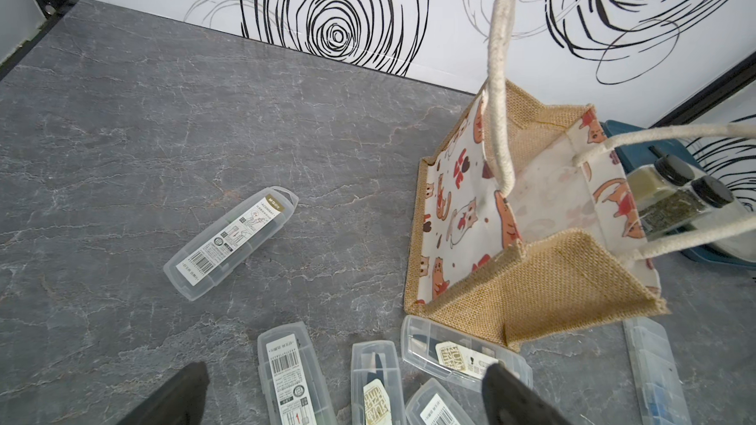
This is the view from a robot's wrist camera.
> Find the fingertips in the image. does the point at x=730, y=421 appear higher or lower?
In the image, the point at x=730, y=421 appears lower than the fingertips.
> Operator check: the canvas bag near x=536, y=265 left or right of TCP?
That's right.
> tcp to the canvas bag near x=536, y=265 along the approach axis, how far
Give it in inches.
5.4 in in the pointing direction.
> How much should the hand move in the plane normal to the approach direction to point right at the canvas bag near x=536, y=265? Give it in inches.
Go 6.5 in right and 2.5 in down.
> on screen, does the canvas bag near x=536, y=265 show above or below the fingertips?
In the camera image, the canvas bag near x=536, y=265 is above the fingertips.
